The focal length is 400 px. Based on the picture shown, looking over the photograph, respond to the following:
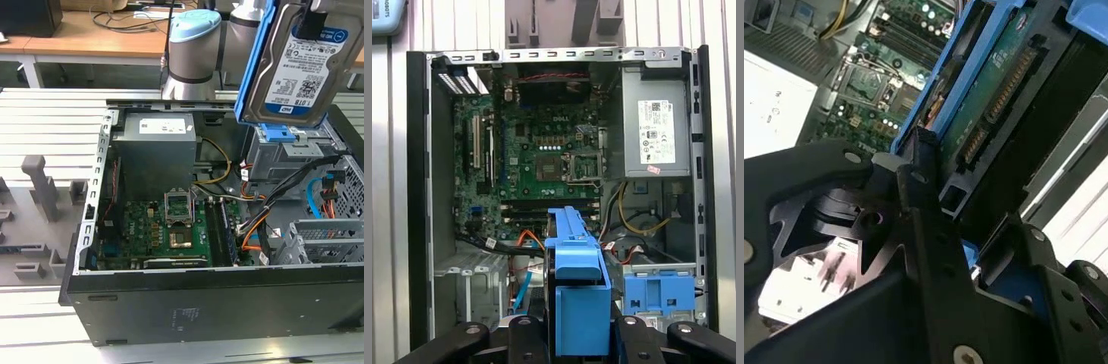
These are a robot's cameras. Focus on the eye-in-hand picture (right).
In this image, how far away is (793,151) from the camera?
100 mm

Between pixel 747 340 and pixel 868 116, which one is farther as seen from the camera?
pixel 868 116

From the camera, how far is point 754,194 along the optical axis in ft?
0.267

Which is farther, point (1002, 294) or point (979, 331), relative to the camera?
point (1002, 294)

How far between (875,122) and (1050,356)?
460 millimetres

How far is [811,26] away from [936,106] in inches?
13.68

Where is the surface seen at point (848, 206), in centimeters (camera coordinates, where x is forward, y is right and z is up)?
(10.8, -2.1, -0.7)

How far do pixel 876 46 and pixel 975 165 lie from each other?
37.6cm

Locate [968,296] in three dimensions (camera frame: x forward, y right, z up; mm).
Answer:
(77, 8, -23)

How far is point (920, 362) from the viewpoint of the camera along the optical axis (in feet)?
0.208

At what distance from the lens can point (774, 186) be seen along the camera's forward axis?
8.7cm

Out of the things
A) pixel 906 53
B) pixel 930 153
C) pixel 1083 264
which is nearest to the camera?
pixel 1083 264

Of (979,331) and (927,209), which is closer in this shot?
(979,331)

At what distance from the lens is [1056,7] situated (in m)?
0.108

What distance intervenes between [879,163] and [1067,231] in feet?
1.847

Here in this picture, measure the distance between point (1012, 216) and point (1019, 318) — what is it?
49 mm

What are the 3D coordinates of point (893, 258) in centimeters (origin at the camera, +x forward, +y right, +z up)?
(9.4, -0.8, -1.8)

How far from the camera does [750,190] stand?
0.082m

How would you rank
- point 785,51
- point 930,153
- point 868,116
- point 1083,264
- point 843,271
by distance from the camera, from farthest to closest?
point 843,271 > point 868,116 > point 785,51 > point 930,153 > point 1083,264

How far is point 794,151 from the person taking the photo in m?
0.100

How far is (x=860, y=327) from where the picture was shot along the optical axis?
6.9cm

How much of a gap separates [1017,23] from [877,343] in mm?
108

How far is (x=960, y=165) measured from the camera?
12.9 cm
